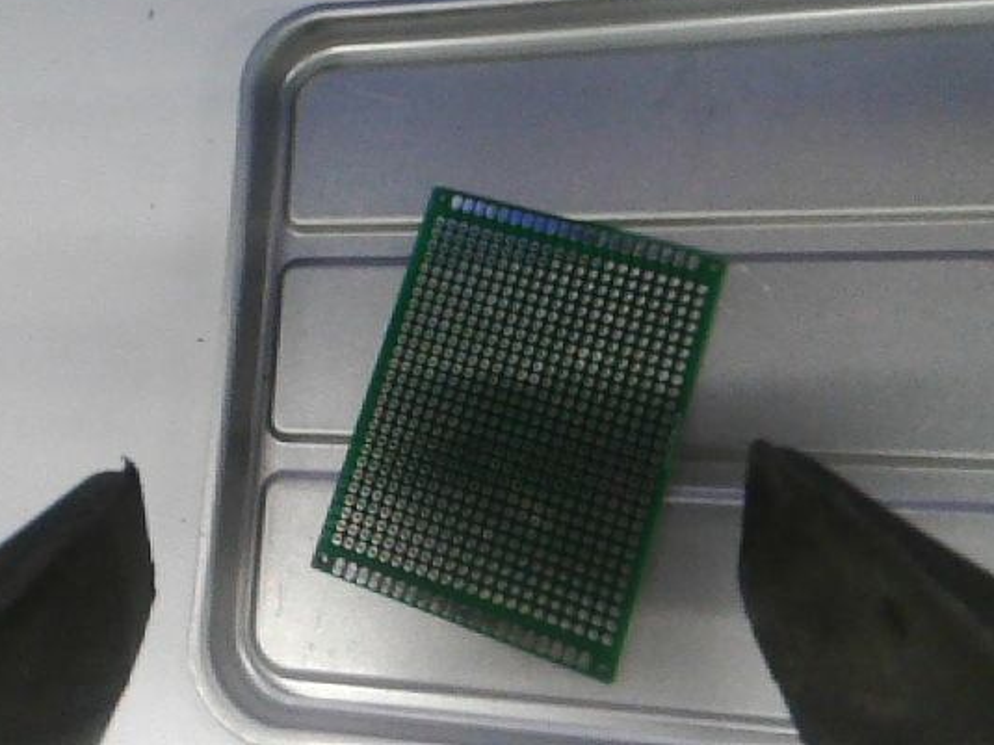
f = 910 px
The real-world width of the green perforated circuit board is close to 6.1cm.
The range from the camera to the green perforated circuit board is 17.9cm.
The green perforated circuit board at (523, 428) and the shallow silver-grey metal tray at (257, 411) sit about 5.6cm from each other.
